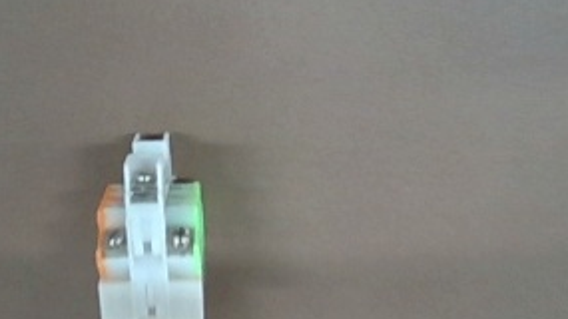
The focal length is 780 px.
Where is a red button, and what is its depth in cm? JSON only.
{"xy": [156, 268], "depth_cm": 22.1}
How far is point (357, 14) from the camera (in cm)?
23.0
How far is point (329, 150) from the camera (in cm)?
24.4
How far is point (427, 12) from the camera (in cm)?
23.0
